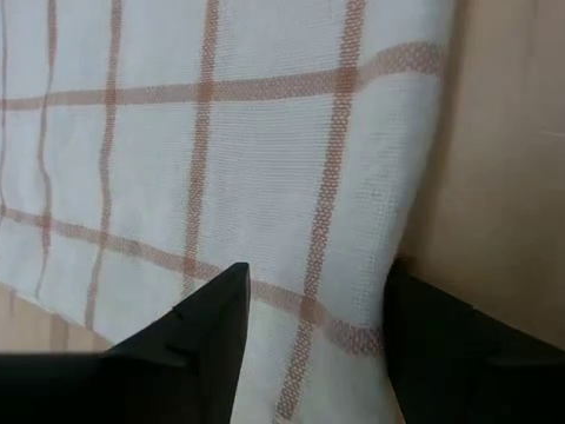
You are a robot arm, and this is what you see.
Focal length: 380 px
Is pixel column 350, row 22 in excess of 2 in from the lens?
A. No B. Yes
B.
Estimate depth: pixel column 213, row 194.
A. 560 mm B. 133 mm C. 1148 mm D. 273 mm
B.
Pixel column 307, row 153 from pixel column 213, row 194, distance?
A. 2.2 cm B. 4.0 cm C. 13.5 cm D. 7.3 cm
B.
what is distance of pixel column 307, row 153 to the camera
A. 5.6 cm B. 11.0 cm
B.
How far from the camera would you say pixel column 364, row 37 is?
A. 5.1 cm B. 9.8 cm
B.
